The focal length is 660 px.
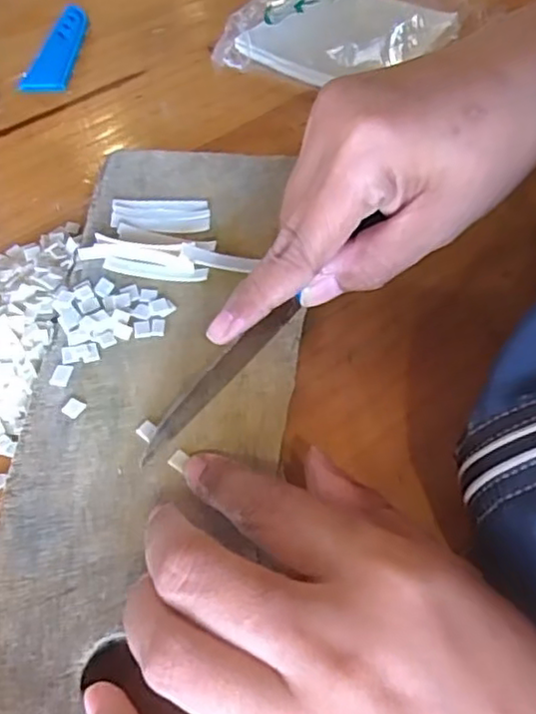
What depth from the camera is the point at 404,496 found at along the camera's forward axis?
239mm

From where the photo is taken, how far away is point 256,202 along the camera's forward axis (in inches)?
11.76

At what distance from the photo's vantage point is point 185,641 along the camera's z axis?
16.1cm

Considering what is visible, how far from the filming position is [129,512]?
223 mm

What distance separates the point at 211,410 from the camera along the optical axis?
243mm

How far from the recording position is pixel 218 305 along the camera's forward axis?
27.1 cm

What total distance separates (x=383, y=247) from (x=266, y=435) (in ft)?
0.26

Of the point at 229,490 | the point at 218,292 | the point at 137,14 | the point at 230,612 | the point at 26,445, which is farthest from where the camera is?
the point at 137,14

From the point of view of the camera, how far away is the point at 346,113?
21.3 cm

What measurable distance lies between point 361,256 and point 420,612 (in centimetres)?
12.1

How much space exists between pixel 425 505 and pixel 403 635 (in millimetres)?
84

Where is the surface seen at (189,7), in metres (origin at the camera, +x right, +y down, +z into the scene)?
(-0.052, -0.232, 0.415)

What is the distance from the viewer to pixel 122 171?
12.09 inches

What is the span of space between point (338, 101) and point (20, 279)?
0.15 meters

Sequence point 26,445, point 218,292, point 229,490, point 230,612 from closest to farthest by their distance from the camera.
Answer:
point 230,612 → point 229,490 → point 26,445 → point 218,292

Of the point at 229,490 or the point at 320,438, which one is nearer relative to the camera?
the point at 229,490

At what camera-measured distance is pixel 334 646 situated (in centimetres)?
15.8

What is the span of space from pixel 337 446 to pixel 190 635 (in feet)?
0.34

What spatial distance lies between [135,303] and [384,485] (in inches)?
4.74

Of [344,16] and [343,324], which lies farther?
[344,16]

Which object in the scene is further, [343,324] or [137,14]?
[137,14]

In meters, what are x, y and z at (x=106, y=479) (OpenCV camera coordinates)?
(-0.056, 0.042, 0.228)

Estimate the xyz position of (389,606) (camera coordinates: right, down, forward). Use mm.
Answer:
(28, 58, 161)
